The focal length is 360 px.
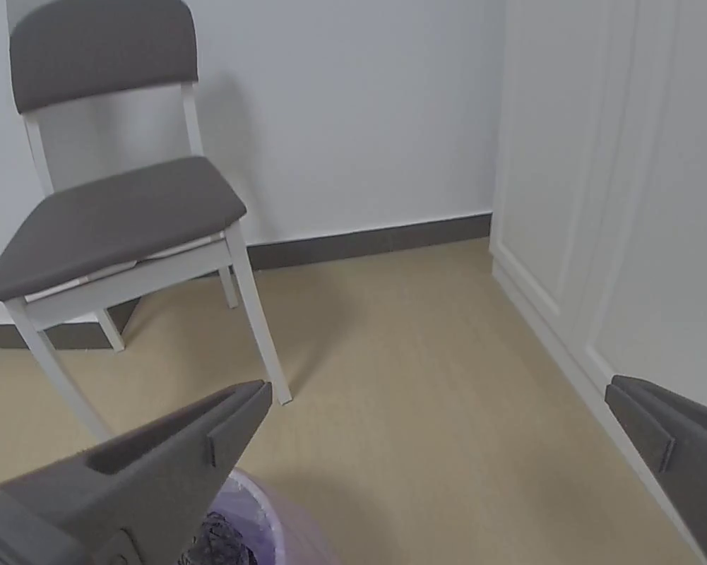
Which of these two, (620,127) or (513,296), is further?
(513,296)

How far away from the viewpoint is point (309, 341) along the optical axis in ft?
2.986

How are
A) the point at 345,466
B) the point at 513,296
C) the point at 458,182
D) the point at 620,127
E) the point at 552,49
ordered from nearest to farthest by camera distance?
the point at 620,127
the point at 552,49
the point at 345,466
the point at 513,296
the point at 458,182

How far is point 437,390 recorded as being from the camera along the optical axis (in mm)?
751

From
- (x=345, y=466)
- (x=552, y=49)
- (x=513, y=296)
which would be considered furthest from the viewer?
(x=513, y=296)

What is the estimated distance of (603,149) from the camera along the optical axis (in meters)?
0.443

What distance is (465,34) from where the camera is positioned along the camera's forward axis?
0.796 meters

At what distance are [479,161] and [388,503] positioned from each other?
92.4 centimetres

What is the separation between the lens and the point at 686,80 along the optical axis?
26.4cm

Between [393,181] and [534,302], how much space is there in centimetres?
53.2

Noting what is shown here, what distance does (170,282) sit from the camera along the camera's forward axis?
0.530 m

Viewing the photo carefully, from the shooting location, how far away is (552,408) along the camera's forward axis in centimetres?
66.2

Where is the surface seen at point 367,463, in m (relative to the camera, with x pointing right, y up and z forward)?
(0.016, -0.326, 0.647)

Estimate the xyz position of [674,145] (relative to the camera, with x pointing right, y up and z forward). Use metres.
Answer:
(0.388, 0.152, 0.314)

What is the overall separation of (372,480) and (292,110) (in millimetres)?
855

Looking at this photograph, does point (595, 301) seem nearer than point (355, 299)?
Yes

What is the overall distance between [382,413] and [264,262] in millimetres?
621

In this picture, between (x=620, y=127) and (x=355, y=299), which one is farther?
(x=355, y=299)

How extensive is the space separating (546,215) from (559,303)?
0.182 m

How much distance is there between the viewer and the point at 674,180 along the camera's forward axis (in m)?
0.329

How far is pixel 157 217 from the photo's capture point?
1.646 ft

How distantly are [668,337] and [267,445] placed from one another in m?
0.700

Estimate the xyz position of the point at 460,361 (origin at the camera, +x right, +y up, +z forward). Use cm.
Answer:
(23.2, -18.3, 80.1)
